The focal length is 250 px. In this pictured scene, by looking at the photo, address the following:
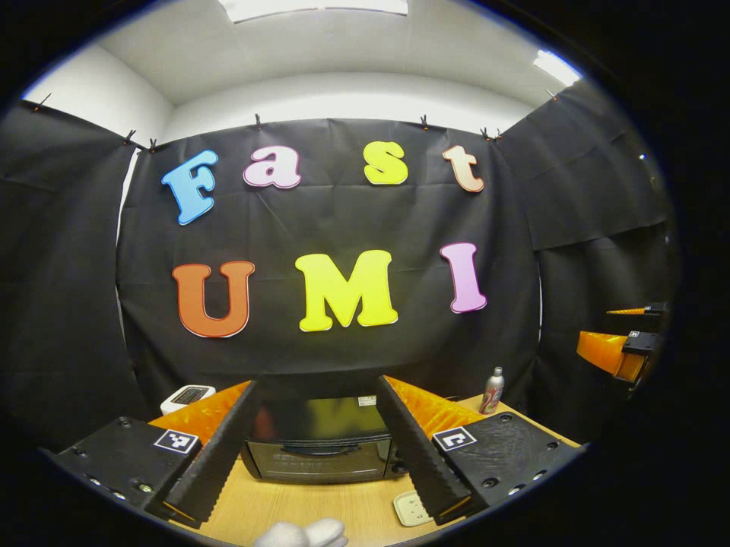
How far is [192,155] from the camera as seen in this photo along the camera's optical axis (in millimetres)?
712

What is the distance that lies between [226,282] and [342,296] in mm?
378

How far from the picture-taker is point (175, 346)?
0.596 m

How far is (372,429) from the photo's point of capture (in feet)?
1.154

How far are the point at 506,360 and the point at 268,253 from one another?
101.4 cm

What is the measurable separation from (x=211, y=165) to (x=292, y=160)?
335mm

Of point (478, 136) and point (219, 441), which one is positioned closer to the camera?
point (219, 441)

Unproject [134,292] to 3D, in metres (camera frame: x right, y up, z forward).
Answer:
(-0.780, -0.072, 0.549)

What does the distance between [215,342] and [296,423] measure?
45.2 centimetres

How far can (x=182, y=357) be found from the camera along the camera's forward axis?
1.970ft

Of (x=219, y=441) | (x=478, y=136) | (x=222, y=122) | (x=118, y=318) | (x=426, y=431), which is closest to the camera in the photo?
(x=219, y=441)

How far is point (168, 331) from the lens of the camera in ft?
1.951

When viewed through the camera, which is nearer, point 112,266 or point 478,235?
point 112,266

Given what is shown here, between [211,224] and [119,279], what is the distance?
429mm

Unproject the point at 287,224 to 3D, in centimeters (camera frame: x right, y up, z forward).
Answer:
(-25.6, 18.9, 76.6)

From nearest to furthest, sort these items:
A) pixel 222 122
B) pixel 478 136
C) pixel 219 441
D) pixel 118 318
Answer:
pixel 219 441, pixel 118 318, pixel 222 122, pixel 478 136

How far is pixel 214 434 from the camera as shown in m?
0.062

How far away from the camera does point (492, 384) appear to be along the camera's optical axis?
0.540 m

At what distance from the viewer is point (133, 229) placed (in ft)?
1.898

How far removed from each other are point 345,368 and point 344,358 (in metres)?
0.040

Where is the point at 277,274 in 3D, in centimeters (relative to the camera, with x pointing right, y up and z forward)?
(-27.2, -0.3, 72.7)

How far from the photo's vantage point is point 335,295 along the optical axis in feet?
2.460

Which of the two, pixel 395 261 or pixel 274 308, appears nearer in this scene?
pixel 274 308
